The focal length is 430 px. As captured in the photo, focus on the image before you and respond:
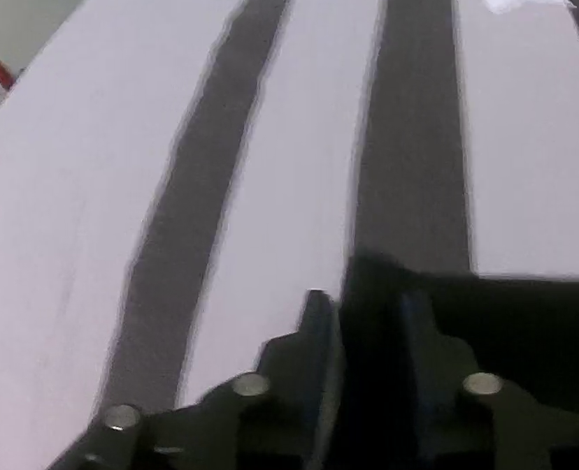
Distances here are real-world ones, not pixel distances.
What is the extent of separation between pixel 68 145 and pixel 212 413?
26.4 centimetres

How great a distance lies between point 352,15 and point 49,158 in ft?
0.764

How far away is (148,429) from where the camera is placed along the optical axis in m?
0.082

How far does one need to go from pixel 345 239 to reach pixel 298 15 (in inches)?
6.72

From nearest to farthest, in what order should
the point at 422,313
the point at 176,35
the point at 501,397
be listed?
the point at 501,397, the point at 422,313, the point at 176,35

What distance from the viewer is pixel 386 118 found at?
0.185 metres

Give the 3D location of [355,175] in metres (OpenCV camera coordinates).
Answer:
(0.027, -0.024, 0.176)

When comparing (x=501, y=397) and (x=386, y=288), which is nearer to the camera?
(x=501, y=397)

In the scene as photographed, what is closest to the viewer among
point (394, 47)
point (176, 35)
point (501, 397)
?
point (501, 397)

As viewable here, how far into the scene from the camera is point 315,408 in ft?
0.273

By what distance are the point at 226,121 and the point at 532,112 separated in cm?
15.2

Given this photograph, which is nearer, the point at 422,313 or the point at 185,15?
the point at 422,313

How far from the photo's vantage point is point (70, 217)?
23.6cm

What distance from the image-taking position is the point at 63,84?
0.340m

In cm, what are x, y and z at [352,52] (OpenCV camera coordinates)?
(3.2, -9.9, 21.8)

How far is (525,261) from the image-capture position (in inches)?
5.19

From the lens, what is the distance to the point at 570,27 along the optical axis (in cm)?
17.5

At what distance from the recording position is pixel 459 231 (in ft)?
0.481

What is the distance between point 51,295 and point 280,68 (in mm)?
180

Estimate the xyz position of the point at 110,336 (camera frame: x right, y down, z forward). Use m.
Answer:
(-0.083, 0.047, 0.183)

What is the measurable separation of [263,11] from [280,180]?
155 millimetres

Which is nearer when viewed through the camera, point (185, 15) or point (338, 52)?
point (338, 52)

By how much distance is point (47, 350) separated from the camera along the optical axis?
19.4 cm
